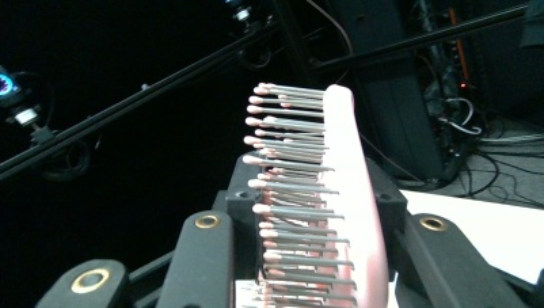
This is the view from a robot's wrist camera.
<question>In terms of distance from the camera, by what margin does the spot at pixel (18, 238) exceed the brush near (339, 193), in centimetres? Digits only.</question>
<answer>76.0</answer>
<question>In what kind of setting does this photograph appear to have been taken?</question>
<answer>A dark indoor workspace with equipment</answer>
<question>The brush near (339, 193) is how far from the spot at pixel (415, 88), in centimetres? Digits only.</question>
<answer>123.5</answer>
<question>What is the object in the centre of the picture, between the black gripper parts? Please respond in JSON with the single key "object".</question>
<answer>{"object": "hairbrush"}</answer>
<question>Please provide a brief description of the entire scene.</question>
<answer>A pale pink hairbrush with ball-tipped bristles is positioned between the dark jaws of a gripper. The background is mostly dark, with black bars, loose cables and a white surface on the right.</answer>
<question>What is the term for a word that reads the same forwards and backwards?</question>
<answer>Such a word is called a palindrome.</answer>
